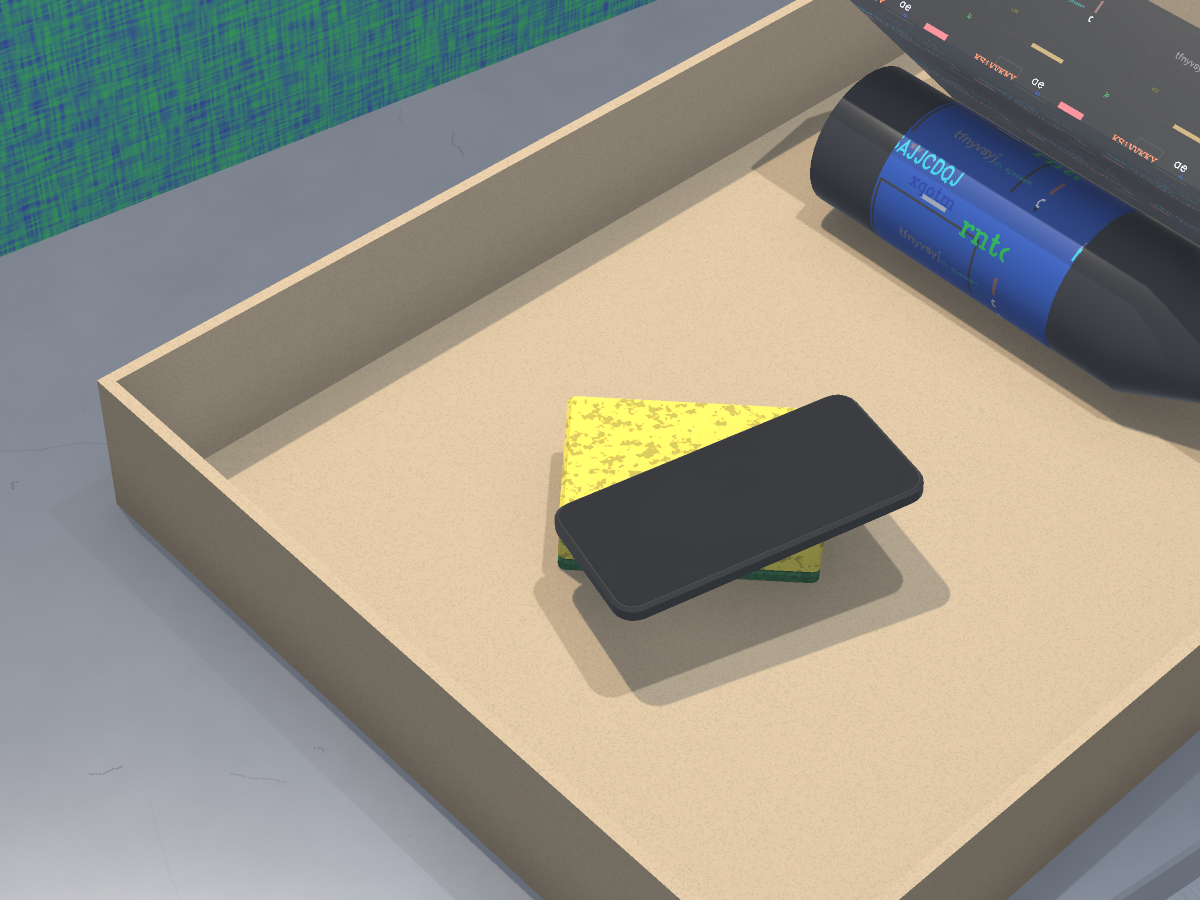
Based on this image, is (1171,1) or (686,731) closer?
(686,731)

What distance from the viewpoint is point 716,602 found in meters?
1.02

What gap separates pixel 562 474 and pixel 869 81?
278 mm

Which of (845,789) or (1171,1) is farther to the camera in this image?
(1171,1)

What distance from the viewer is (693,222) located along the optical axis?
1.20m

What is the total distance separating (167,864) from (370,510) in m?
0.20

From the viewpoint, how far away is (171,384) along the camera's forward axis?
3.363ft

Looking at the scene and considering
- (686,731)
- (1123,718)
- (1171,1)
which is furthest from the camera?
(1171,1)

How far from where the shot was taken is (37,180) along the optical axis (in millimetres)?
1282

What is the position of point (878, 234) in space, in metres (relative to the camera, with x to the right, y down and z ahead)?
(0.137, -0.106, 1.169)

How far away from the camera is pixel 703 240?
3.899ft

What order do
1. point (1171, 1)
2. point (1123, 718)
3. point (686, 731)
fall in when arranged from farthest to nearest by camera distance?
point (1171, 1) → point (686, 731) → point (1123, 718)

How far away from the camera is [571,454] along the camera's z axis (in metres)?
1.03

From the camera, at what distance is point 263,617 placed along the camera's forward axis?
0.99 meters

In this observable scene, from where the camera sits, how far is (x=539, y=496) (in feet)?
3.48

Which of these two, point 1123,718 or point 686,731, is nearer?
point 1123,718

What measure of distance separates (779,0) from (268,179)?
321 mm

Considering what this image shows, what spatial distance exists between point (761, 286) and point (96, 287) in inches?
12.73

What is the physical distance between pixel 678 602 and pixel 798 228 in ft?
0.99

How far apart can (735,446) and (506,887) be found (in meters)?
0.22

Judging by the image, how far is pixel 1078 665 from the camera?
100.0 centimetres

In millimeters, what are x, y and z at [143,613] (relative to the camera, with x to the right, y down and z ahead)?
(-193, 69, 1007)

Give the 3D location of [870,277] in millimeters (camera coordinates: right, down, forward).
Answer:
(133, -85, 1173)
